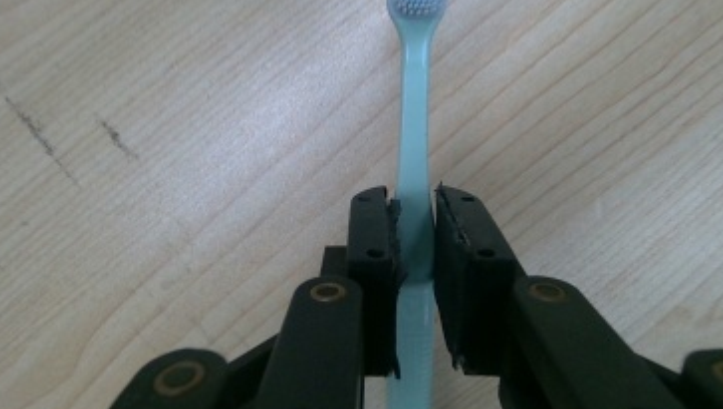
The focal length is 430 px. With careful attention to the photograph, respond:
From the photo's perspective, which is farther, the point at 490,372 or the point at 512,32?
the point at 512,32

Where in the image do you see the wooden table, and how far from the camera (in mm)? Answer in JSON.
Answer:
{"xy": [148, 110], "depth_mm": 141}

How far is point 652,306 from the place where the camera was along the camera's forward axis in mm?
142

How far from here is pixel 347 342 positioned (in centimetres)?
6.1

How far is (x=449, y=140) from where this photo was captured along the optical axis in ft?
0.451

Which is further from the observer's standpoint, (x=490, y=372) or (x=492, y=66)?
(x=492, y=66)

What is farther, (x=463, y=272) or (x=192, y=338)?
(x=192, y=338)

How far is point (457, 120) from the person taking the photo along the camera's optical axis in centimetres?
13.6

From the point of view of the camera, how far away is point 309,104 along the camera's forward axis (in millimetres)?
138

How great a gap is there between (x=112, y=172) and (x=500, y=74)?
0.428 ft

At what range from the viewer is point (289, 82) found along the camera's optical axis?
137 mm

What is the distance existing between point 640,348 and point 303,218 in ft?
0.400

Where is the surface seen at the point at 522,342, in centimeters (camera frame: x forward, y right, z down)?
(6.9, 2.6, 2.2)

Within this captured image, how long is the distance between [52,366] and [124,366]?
0.027m

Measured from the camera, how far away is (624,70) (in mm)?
131

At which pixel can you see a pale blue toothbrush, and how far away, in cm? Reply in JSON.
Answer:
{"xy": [415, 110], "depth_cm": 9.3}

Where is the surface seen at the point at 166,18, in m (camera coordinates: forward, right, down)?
(0.136, -0.062, -0.059)

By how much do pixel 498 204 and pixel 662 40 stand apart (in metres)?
0.070

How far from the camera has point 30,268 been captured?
0.152m
